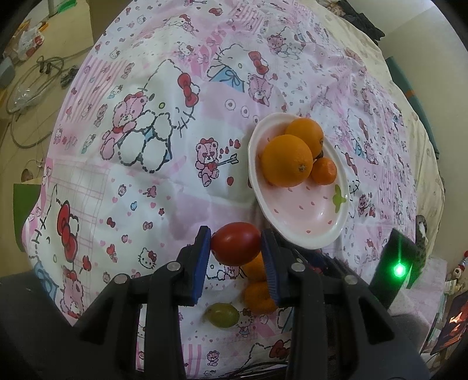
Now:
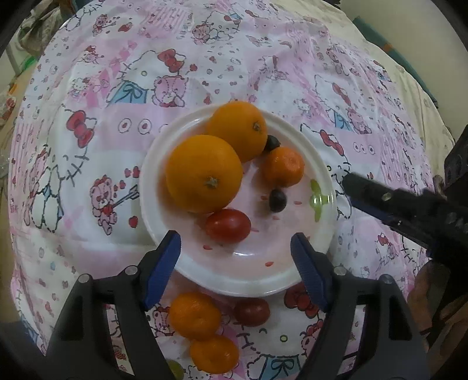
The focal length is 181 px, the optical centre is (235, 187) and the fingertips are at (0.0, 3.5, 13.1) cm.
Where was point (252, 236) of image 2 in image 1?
[299, 211]
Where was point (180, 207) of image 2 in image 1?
[269, 179]
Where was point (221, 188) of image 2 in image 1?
[304, 173]
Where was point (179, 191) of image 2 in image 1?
[280, 168]
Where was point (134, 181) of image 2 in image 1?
[234, 150]
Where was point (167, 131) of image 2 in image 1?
[263, 122]
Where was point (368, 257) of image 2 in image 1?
[360, 250]
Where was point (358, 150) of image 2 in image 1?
[366, 174]
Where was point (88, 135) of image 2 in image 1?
[193, 98]
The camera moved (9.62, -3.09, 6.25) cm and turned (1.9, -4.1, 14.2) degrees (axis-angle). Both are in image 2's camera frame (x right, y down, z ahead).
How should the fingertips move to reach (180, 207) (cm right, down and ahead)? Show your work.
Match in image 1: (269, 179)
Lens distortion: small
With the camera's turn undone = (269, 179) rotated by (-1.9, 4.1, -14.2) degrees = (280, 175)
Disparity in x = 280 - 180 = 100 px
Pixels from centre = 280 - 235 = 45 px
Depth = (focal length * move right - pixels from centre * move ahead) / disparity = (181 * 9.62 - 45 * 6.25) / 100 = (1741.22 - 281.25) / 100 = 1459.97 / 100 = 14.6 cm
Right of the camera: about -4.6 cm
Down from the camera: about 1.6 cm
From the fingertips = (right, down, depth) - fingertips = (-4.6, 1.6, 14.6) - (0.0, 3.5, 13.1) = (-4.6, -1.9, 1.5) cm
Is that point where the fingertips would close? no
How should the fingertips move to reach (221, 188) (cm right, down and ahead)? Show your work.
Match in image 1: (304, 173)
Lens distortion: small
With the camera's turn undone = (304, 173) rotated by (-1.9, 4.1, -14.2) degrees = (314, 160)
Disparity in x = 314 - 221 = 93 px
Pixels from centre = 314 - 235 = 79 px
Depth = (focal length * move right - pixels from centre * move ahead) / disparity = (181 * 9.62 - 79 * 6.25) / 93 = (1741.22 - 493.75) / 93 = 1247.47 / 93 = 13.4 cm
Right of the camera = (x - centre x) * depth / focal length = (221 - 235) * 13.4 / 181 = -1.0 cm
Down from the camera = (y - centre y) * depth / focal length = (188 - 187) * 13.4 / 181 = 0.1 cm
From the fingertips = (right, down, depth) - fingertips = (-1.0, 0.1, 13.4) - (0.0, 3.5, 13.1) = (-1.0, -3.4, 0.3) cm
Is that point where the fingertips would close? no
